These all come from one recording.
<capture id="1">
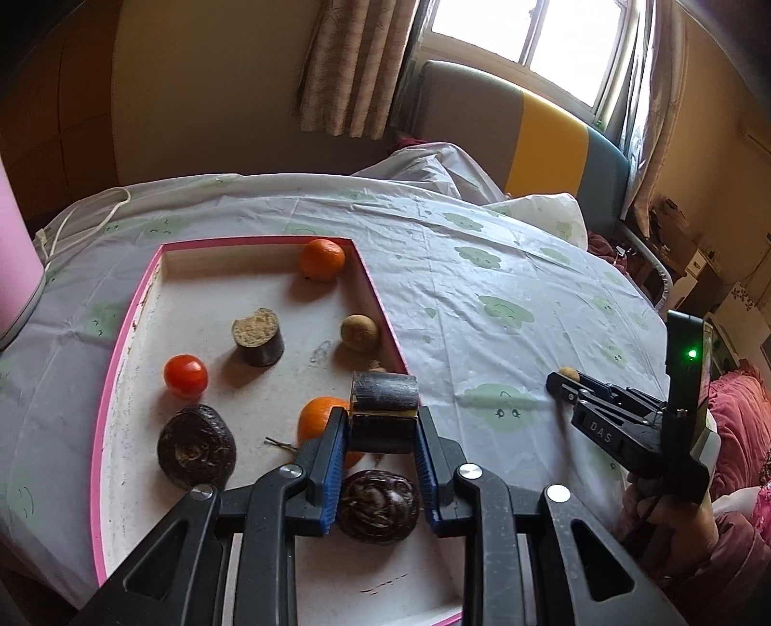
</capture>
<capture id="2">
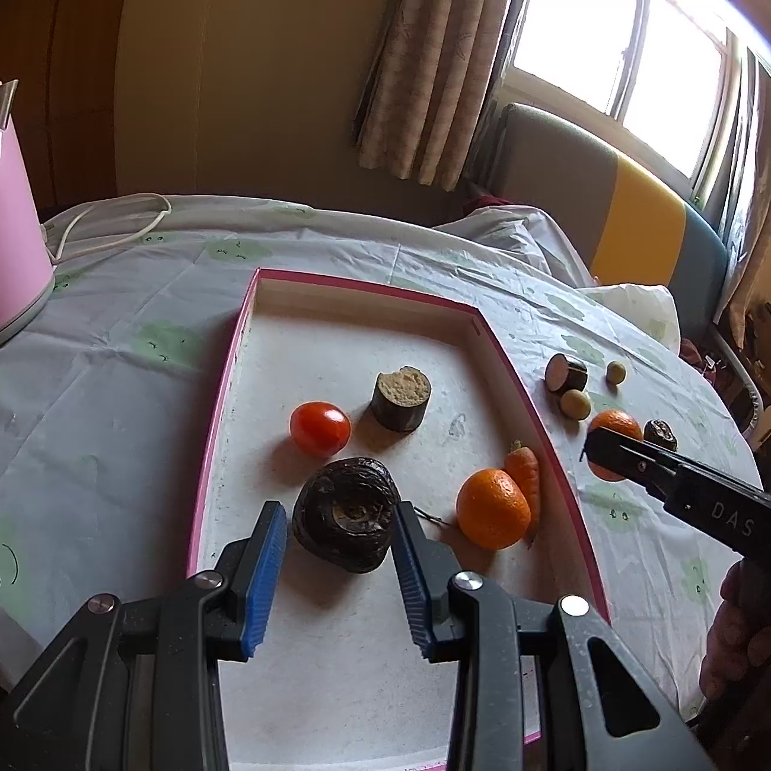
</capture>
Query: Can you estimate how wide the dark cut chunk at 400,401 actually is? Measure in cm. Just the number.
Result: 3.1
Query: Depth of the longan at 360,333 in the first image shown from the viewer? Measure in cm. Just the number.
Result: 20.4
